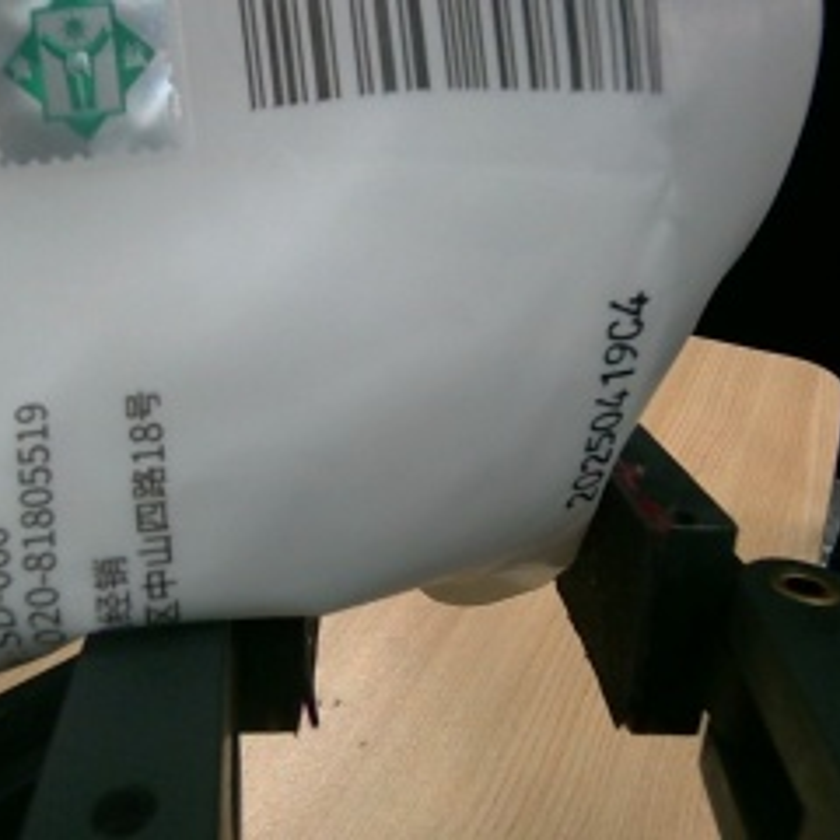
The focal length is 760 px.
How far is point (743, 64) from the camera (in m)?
0.062
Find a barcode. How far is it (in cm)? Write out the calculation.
Location: (330, 47)
Opposite edges: (246, 54), (659, 54)
Size in the image = 659 - 246 = 413 px
Physical size ≈ 3.3 cm
Depth = focal length * physical size / size in the image = 760 * 3.3 / 413 = 6.1 cm
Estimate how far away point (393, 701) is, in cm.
20.7
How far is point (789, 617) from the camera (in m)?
0.065
